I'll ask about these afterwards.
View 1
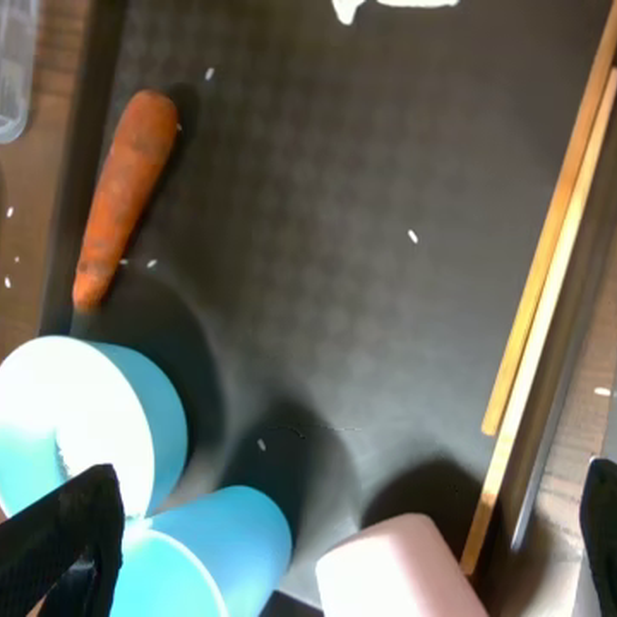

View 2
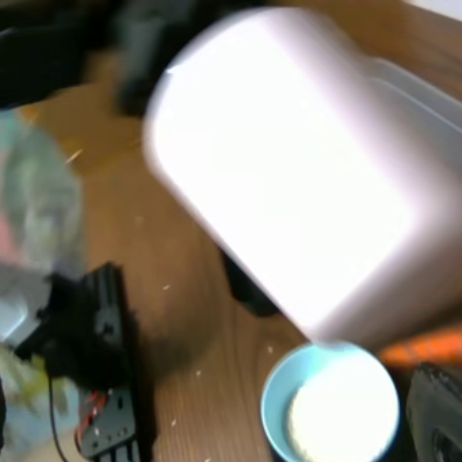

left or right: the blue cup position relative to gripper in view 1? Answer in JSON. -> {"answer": "left"}
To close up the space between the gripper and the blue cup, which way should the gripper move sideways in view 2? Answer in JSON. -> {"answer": "right"}
